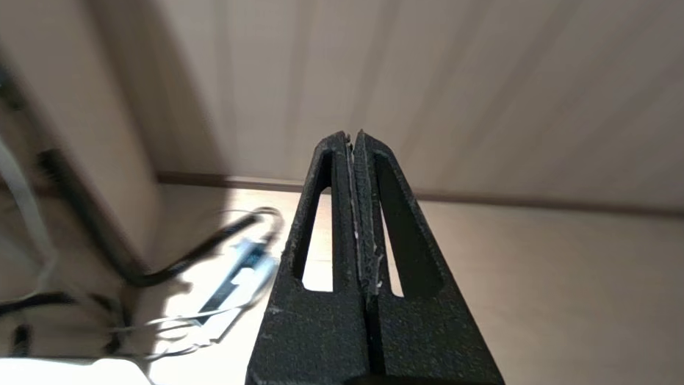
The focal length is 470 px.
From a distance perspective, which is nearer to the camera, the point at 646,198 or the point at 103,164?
the point at 103,164

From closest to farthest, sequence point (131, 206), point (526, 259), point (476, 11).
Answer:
point (476, 11) → point (131, 206) → point (526, 259)

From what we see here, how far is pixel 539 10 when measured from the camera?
65.2cm

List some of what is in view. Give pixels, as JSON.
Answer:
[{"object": "cables", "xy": [130, 267]}]

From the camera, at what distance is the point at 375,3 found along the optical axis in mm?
645

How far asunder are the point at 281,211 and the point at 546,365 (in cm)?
67.5

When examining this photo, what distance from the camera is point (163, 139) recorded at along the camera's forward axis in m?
0.979

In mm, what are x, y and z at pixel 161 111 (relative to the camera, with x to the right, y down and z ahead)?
(-356, -159, 894)

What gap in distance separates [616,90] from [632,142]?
0.199m

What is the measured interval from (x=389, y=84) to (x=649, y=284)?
2.765 ft

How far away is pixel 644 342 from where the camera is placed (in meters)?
1.113

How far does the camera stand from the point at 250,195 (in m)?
1.161

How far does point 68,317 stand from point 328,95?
725mm

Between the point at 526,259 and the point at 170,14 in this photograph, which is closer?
the point at 170,14

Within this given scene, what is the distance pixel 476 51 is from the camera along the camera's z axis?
2.385ft

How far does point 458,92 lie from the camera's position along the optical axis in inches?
32.18

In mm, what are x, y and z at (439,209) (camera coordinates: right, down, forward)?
(236, 42, 1182)

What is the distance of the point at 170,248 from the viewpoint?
42.72 inches
